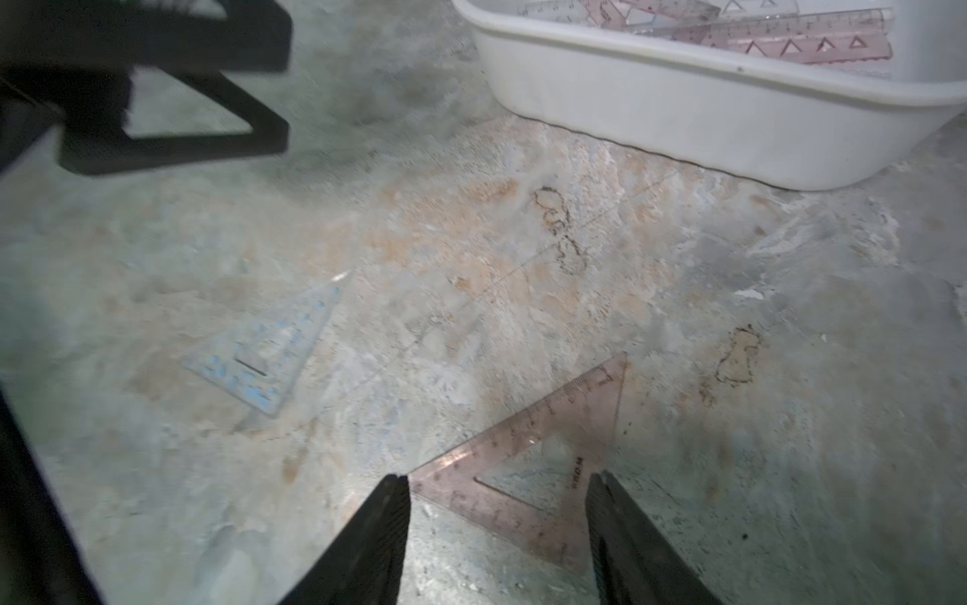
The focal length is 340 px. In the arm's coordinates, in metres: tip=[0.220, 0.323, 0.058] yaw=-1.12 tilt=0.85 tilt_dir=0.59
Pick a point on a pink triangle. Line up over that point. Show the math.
Pink triangle: at (528, 419)
Where the gripper would land: (513, 474)
Offset right in the picture ≈ 0.007 m
Offset up in the picture ≈ 0.022 m
Picture right, in the arm's axes = (cos(yaw), sin(yaw)) = (cos(-1.12), sin(-1.12)) = (0.436, -0.900)
Picture up, in the arm's axes = (-sin(yaw), cos(yaw)) = (0.900, 0.436)
Move = offset right × picture right + offset up × picture up = 0.007 × (0.436, -0.900) + 0.022 × (0.900, 0.436) = (0.023, 0.003) m
Goal = tip + move = (0.220, 0.323) + (0.023, 0.003) = (0.243, 0.326) m
Distance to move = √(0.023² + 0.003²) = 0.023 m
Lined up before moving (within 0.02 m)? 0.023 ≥ 0.02, so no
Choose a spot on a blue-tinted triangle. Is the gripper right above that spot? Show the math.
Blue-tinted triangle: at (272, 351)
Where the gripper would land: (513, 474)
Offset right in the picture ≈ -0.137 m
Offset up in the picture ≈ 0.056 m
Picture right, in the arm's axes = (cos(yaw), sin(yaw)) = (cos(-1.12), sin(-1.12)) = (0.436, -0.900)
Picture up, in the arm's axes = (-sin(yaw), cos(yaw)) = (0.900, 0.436)
Move = offset right × picture right + offset up × picture up = -0.137 × (0.436, -0.900) + 0.056 × (0.900, 0.436) = (-0.009, 0.148) m
Goal = tip + move = (0.220, 0.323) + (-0.009, 0.148) = (0.211, 0.471) m
Distance to move = √((-0.009)² + 0.148²) = 0.148 m
Lined up (within 0.02 m)? 0.148 ≥ 0.02, so no
